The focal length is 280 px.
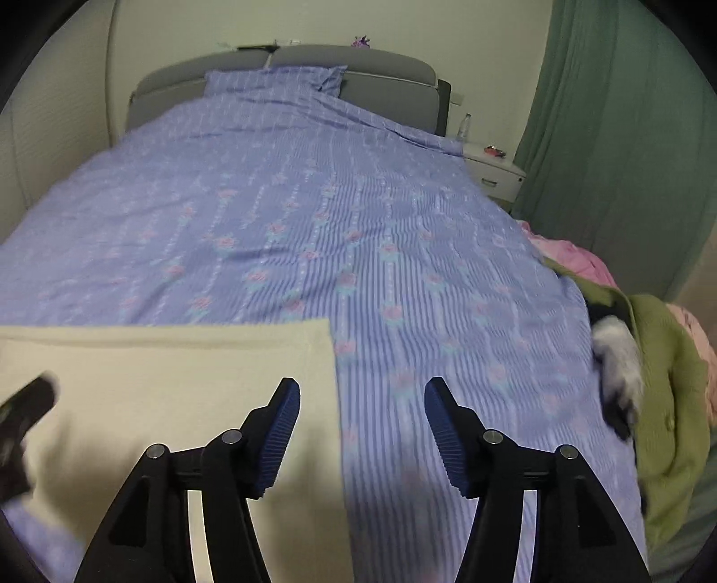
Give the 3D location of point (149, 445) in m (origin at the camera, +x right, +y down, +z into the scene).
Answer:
(-0.170, 0.109, 0.152)

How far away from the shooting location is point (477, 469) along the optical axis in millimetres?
64

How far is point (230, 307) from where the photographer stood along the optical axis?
258 mm

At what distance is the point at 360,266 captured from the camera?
32.4 centimetres

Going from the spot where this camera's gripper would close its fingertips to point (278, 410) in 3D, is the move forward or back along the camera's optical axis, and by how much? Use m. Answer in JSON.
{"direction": "back", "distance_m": 0.040}

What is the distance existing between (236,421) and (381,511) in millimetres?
128

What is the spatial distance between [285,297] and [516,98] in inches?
76.92

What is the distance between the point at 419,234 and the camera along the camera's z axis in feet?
1.28

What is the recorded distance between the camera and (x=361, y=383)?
9.02 inches

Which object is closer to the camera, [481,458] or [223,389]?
[481,458]

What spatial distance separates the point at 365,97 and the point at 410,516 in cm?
141.9

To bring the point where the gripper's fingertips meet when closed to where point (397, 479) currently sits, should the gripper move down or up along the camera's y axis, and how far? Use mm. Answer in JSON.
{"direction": "down", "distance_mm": 92}

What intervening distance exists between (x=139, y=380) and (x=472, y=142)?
1982 millimetres

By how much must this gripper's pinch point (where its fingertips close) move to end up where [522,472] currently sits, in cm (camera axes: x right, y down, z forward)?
(4.3, 0.8, -7.3)

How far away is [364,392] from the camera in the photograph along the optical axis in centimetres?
22.4

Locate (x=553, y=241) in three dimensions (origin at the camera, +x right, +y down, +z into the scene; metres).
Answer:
(0.855, -0.302, 0.995)

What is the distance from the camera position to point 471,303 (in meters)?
0.31

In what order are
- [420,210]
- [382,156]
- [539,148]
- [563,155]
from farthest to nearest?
[539,148]
[563,155]
[382,156]
[420,210]

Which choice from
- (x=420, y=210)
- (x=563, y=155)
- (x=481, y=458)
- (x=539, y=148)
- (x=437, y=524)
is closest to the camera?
(x=481, y=458)

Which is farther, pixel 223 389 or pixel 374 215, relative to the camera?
pixel 374 215

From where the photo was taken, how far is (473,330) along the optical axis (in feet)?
0.93

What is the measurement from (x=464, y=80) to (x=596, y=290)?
152.5 centimetres

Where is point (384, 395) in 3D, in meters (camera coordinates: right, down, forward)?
(0.019, 0.073, 0.225)

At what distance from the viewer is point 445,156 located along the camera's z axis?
865 mm

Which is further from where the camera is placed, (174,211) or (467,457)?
(174,211)

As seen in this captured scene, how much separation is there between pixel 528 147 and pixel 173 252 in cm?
189.0

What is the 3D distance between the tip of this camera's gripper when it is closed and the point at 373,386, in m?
0.10
